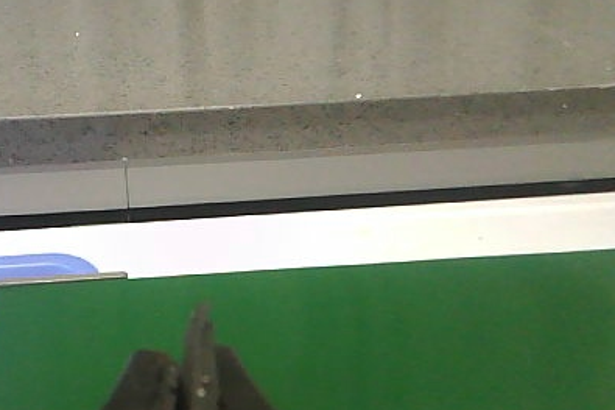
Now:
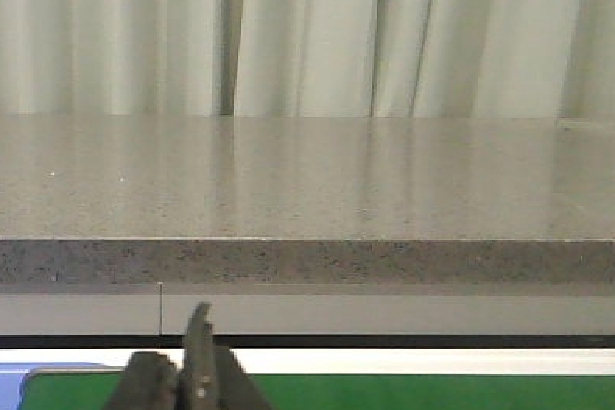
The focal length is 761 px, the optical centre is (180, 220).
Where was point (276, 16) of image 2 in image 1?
out of view
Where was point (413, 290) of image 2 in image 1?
[388, 150]
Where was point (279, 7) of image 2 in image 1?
out of view
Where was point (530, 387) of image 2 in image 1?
[502, 270]
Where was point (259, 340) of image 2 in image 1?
[226, 208]
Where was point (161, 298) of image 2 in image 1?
[126, 173]
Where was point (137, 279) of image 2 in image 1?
[99, 156]
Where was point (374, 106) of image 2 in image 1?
out of view
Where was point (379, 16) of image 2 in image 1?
out of view
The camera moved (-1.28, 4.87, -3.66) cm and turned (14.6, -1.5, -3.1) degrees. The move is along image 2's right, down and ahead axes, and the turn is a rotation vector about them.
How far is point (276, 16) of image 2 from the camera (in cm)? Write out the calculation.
Match in image 1: out of view, so can't triangulate
Depth by eye ≈ 109.6 cm
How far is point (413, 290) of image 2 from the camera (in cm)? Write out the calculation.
Match in image 1: (388, 150)
Lens distortion: small
With the camera's turn undone = (388, 150) rotated by (-14.6, 1.5, 3.1) degrees = (410, 358)
Disparity in y = 358 - 290 = 68 px
Pixels from centre = 358 - 220 = 138 px
Depth = (focal length · move down - pixels from centre · move ahead) / disparity = (761 · 4.87 - 138 · (-3.66)) / 68 = (3706.07 - (-505.08)) / 68 = 4211.15 / 68 = 61.9 cm
